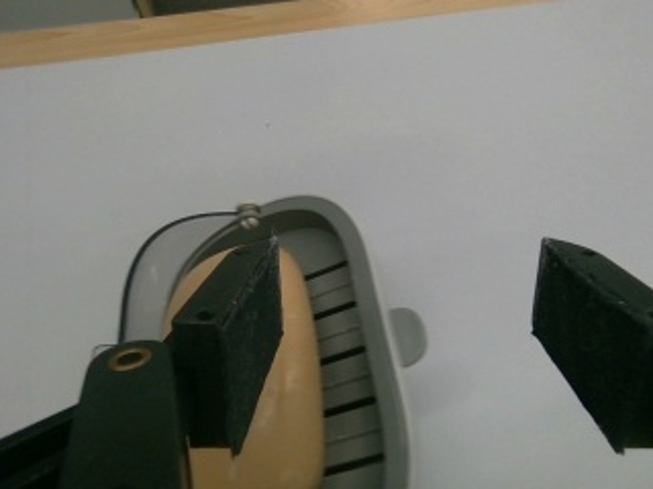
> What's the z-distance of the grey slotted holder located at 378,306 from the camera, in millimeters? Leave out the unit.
157
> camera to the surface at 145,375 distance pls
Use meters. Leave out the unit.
0.064
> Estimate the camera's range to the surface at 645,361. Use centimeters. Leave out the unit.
6.3
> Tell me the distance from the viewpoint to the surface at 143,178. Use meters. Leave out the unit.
0.245
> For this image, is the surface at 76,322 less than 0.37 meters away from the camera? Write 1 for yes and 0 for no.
1
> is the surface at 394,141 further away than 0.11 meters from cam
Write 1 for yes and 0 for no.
1
